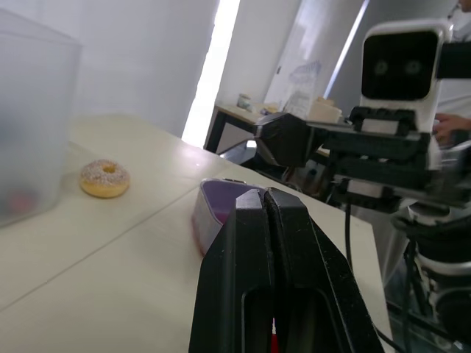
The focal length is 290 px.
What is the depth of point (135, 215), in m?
0.444
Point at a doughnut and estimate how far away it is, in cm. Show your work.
Location: (104, 179)
Opposite edges: (79, 178), (129, 178)
Size in pixels = 129 − 79 = 50 px
Actual size ≈ 7.7 cm
Depth = focal length × actual size / size in pixels = 290 × 7.7 / 50 = 44.7 cm
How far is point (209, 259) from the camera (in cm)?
6.7
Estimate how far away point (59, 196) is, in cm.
42.7
